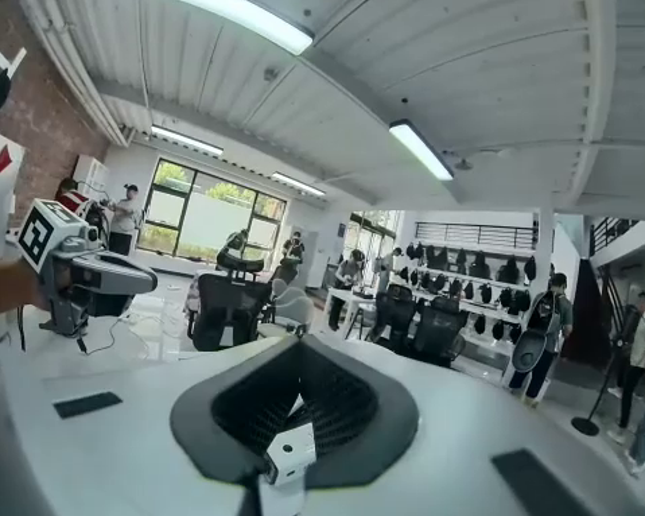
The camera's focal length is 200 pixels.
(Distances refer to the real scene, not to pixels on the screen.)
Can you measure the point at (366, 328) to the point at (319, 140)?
roughly 3.05 meters
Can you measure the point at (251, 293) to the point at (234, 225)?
roughly 3.95 meters
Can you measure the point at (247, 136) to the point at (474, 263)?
roughly 3.96 meters
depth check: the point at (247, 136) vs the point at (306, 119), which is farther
the point at (247, 136)
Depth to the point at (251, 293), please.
roughly 1.40 meters
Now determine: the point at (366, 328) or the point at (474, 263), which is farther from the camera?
the point at (366, 328)
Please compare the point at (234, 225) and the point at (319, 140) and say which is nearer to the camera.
the point at (319, 140)
